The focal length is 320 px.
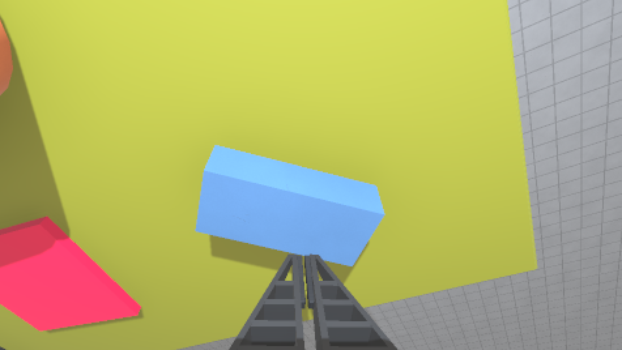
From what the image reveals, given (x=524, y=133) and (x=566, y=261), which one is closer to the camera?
(x=524, y=133)

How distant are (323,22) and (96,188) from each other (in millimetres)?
138

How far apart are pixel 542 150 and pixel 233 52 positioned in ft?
3.785

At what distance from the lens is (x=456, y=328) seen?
5.246 feet

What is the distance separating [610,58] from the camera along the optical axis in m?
0.882

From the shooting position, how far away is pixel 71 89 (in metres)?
0.128

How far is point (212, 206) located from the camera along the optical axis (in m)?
0.139

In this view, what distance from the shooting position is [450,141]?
0.147 m

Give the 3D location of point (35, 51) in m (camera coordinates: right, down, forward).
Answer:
(-0.110, -0.049, 0.119)

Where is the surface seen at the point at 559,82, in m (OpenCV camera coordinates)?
(0.637, -0.237, 0.914)

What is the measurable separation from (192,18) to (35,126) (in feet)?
0.305

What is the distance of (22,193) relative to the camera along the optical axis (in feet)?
0.523

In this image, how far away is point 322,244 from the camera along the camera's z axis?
15.4 cm

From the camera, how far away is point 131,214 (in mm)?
169

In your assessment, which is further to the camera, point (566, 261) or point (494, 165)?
point (566, 261)

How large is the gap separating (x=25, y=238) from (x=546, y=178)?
1285 mm

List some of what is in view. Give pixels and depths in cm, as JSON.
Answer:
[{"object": "tile", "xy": [38, 276], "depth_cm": 19.0}, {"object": "block", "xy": [286, 206], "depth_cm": 14.0}]

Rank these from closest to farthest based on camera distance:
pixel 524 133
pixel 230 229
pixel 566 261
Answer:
pixel 230 229, pixel 524 133, pixel 566 261
